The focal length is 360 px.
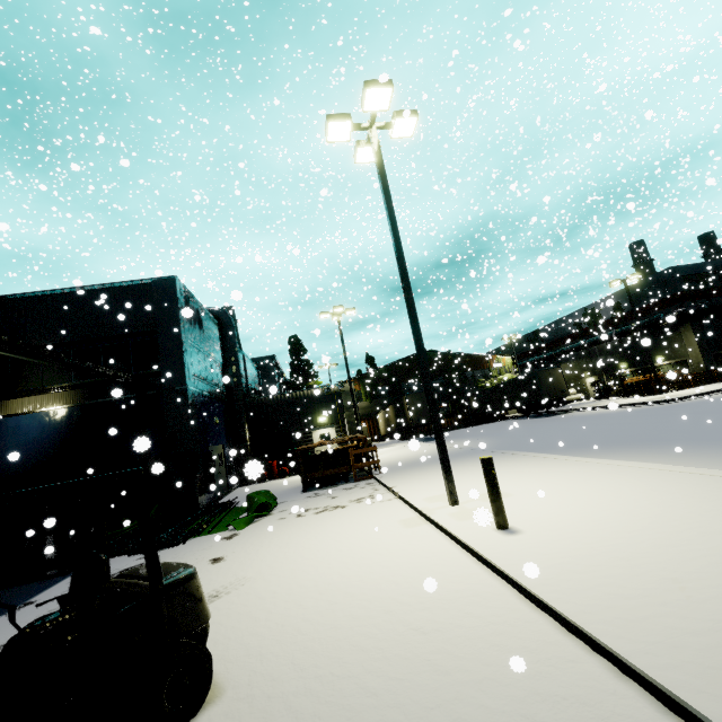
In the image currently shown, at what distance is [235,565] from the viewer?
714cm

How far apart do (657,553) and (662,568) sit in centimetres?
39

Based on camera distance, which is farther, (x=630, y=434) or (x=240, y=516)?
(x=630, y=434)

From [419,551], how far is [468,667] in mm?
2970

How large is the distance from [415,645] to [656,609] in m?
2.22

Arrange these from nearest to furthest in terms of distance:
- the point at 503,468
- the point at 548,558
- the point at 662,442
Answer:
the point at 548,558
the point at 503,468
the point at 662,442

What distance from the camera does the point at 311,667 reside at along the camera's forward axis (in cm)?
358

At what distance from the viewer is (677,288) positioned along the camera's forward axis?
1291 inches

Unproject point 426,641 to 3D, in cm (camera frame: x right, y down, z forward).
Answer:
(67, 283, 364)

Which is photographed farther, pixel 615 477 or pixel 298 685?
pixel 615 477

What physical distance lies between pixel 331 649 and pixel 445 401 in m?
44.0

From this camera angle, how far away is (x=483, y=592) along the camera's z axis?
435 cm

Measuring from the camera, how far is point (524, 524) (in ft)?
19.6

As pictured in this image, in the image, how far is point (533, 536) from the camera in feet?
17.7

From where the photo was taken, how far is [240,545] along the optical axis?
336 inches

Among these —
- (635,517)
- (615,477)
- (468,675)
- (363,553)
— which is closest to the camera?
(468,675)

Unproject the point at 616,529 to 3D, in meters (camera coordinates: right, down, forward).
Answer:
(3.61, 2.38, 5.09)

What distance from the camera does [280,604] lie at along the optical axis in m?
5.08

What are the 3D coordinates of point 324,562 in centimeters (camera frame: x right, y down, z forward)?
(-65, 356, 639)

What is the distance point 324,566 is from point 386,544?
1232mm

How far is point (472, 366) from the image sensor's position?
47656 millimetres

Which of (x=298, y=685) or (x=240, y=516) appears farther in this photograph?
(x=240, y=516)

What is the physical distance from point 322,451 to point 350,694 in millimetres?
15198
